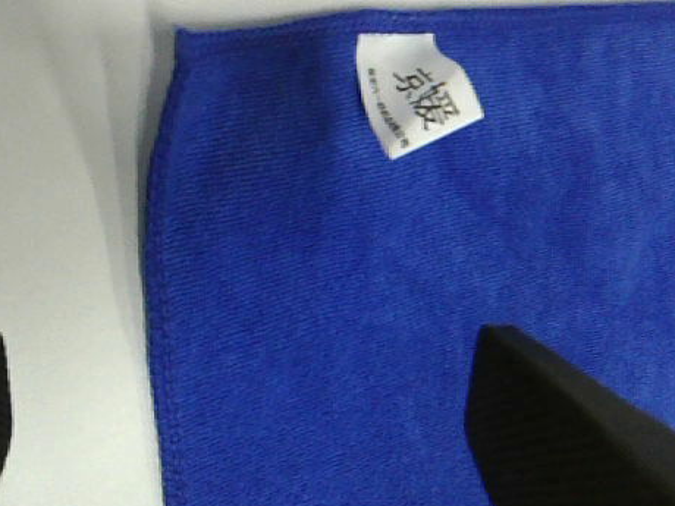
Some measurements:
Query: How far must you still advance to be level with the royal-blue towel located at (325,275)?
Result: 68mm.
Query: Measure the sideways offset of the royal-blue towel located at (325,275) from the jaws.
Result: 24mm right.
